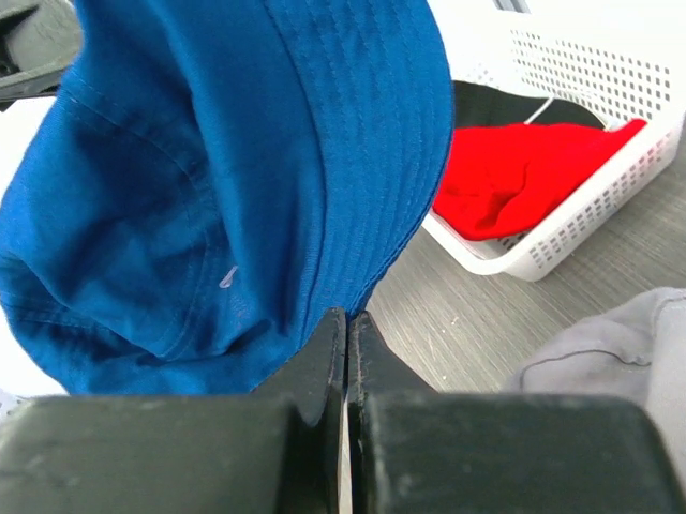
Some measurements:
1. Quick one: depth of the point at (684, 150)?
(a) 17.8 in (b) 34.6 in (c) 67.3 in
a
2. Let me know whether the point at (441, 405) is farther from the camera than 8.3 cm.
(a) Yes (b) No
b
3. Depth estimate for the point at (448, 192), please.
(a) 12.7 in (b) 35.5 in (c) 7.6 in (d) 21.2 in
d
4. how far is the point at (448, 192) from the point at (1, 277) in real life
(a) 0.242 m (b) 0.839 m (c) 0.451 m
c
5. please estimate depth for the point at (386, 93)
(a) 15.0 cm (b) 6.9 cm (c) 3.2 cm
a
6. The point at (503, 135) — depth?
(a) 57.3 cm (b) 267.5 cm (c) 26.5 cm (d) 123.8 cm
a
